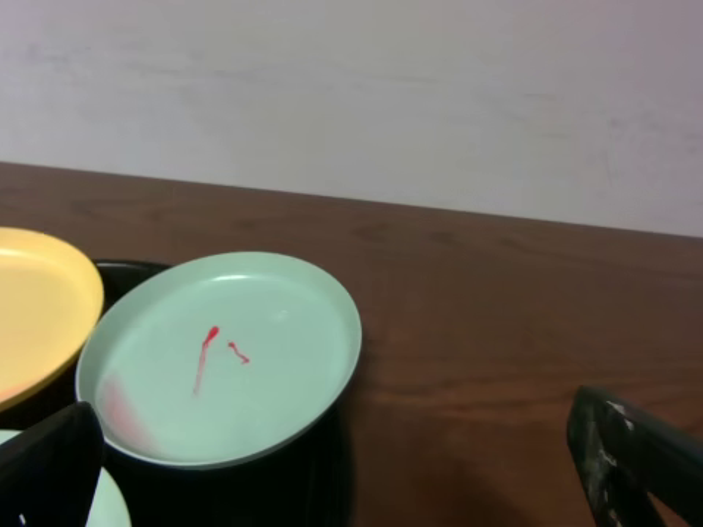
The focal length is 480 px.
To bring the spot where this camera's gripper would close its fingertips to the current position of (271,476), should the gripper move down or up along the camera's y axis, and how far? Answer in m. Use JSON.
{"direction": "down", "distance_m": 0.083}

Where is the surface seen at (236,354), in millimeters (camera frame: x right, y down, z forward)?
(-77, 61, 315)

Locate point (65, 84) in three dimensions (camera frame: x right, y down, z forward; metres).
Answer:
(-0.344, -0.216, 0.545)

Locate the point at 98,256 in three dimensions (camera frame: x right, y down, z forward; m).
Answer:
(-0.236, -0.006, 0.427)

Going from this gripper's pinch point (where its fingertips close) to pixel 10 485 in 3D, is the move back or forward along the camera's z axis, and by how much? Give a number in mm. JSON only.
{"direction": "back", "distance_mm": 28}

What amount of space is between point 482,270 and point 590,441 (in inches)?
16.02

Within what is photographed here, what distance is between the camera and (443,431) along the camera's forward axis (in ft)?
1.00

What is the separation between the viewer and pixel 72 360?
290 millimetres

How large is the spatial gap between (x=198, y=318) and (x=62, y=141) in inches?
16.03

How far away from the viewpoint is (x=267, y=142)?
0.57m

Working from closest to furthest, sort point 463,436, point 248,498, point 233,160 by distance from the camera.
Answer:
point 248,498
point 463,436
point 233,160

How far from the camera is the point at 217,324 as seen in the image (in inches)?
13.23

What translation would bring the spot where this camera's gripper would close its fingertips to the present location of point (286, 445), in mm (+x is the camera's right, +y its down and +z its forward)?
(-27, 58, 145)

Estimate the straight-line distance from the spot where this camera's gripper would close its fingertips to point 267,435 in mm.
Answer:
189

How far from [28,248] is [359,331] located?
0.28 meters

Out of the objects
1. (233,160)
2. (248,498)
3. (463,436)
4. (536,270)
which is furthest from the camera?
(233,160)

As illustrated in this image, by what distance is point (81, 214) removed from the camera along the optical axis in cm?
49.4

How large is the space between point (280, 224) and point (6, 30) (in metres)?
0.39

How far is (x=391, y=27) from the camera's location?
19.92 inches

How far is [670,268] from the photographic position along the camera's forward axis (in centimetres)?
53.4

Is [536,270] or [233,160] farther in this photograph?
[233,160]

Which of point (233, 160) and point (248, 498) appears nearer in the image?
point (248, 498)

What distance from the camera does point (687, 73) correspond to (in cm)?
53.0

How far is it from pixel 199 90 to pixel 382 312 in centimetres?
34.5

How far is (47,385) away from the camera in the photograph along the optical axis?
11.22 inches

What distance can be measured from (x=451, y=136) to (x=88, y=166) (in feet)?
1.52

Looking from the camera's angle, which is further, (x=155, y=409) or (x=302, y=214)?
(x=302, y=214)
